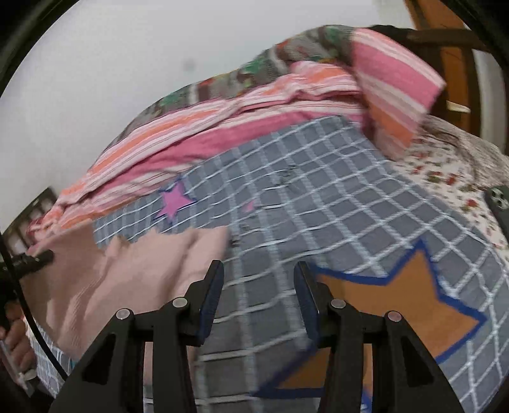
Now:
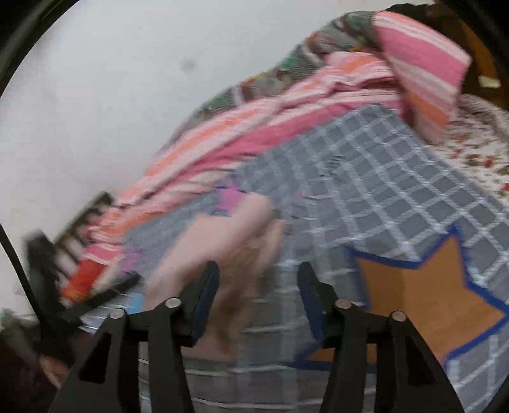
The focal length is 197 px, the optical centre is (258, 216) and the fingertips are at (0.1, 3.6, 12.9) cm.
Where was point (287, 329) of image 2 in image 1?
[250, 355]
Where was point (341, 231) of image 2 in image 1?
[298, 244]
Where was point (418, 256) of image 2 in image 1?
[384, 271]
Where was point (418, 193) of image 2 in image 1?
[379, 207]
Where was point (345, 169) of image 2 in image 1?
[301, 179]
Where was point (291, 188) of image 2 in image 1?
[241, 197]
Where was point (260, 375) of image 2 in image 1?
[223, 408]
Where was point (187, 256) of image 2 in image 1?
[125, 264]
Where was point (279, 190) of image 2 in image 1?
[228, 198]
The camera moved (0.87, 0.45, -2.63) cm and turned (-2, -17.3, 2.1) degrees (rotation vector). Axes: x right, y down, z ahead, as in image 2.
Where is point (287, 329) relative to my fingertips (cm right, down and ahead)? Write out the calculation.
Match in image 1: (250, 355)
Lens distortion: too large to triangulate
Depth ≈ 15.1 cm
Right of the camera ≈ 2.6 cm
Down from the camera ≈ 9.9 cm
Offset = (right, down, depth) - fingertips = (2.6, 9.9, 15.1) - (0.1, 3.6, 12.9) = (2.5, 6.3, 2.2) cm
Is that point where the fingertips would close? no
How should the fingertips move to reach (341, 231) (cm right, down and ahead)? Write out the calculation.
Match in image 1: (298, 244)
Lens distortion: too large to triangulate
Depth ≈ 21.4 cm
Right of the camera ≈ 9.7 cm
Down from the camera ≈ 1.6 cm
Offset = (right, down, depth) - fingertips = (9.7, 1.6, 21.4) - (0.1, 3.6, 12.9) = (9.6, -2.0, 8.5) cm
Is that point where the fingertips would close? no
